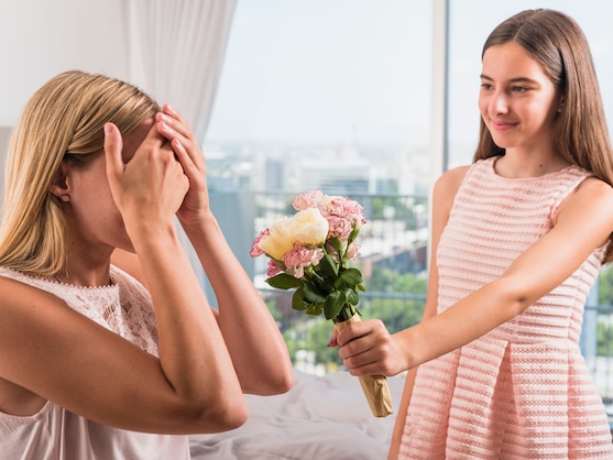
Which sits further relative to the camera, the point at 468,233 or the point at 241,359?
the point at 468,233

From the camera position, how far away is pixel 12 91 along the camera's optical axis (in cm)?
386

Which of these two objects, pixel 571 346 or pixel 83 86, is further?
pixel 571 346

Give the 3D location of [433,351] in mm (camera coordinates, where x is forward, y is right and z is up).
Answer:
(1684, 236, -227)

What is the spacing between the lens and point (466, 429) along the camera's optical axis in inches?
76.5

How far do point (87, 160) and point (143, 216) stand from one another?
0.18m

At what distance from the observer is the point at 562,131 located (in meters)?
2.01

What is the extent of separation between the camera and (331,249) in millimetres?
1578

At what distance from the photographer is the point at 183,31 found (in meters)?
4.87

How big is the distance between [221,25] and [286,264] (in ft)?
11.7

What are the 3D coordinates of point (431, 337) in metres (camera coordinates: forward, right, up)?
(1.68, 0.23, -0.20)

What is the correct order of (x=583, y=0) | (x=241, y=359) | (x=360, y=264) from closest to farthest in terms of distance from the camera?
(x=241, y=359)
(x=583, y=0)
(x=360, y=264)

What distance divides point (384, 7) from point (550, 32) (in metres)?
3.03

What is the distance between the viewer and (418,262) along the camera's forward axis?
522cm

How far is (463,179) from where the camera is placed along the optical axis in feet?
7.26

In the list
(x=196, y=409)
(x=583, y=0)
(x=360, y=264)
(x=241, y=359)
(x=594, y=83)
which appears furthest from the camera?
(x=360, y=264)

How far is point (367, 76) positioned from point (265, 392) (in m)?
3.46

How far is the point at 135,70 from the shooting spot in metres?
5.14

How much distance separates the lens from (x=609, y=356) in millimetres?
4649

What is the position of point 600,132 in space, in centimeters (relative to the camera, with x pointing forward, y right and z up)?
(203, 66, 22)

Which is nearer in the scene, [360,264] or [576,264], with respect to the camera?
[576,264]

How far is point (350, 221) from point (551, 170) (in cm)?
70

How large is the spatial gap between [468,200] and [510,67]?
1.11 ft
